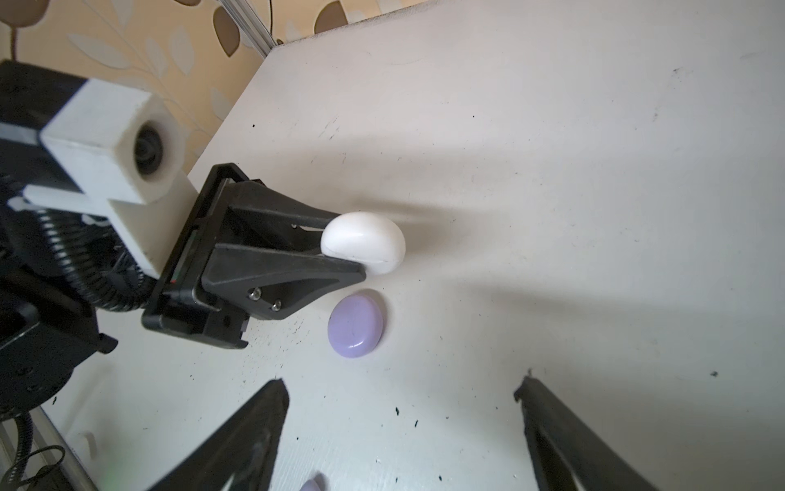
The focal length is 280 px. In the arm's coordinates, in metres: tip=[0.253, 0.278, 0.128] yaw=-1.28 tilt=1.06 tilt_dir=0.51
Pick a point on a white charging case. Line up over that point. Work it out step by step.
White charging case: at (373, 242)
Going straight down, the gripper lands at: (462, 406)
Error right in the picture ~ -0.021 m
Error up in the picture ~ 0.070 m
Picture right, in the arm's axes = (cos(yaw), sin(yaw)) = (cos(-1.28), sin(-1.28)) = (0.287, -0.958)
Picture up, in the arm's axes = (-sin(yaw), cos(yaw)) = (0.958, 0.287)
Move = error right * picture right + error up * picture up = -0.021 * (0.287, -0.958) + 0.070 * (0.958, 0.287) = (0.061, 0.040) m
New position = tip + move = (0.253, 0.278) + (0.061, 0.040) = (0.314, 0.318) m
Length of the move = sqrt(0.061**2 + 0.040**2) = 0.073 m
Lined up to begin with (within 0.02 m)? 0.073 >= 0.02, so no
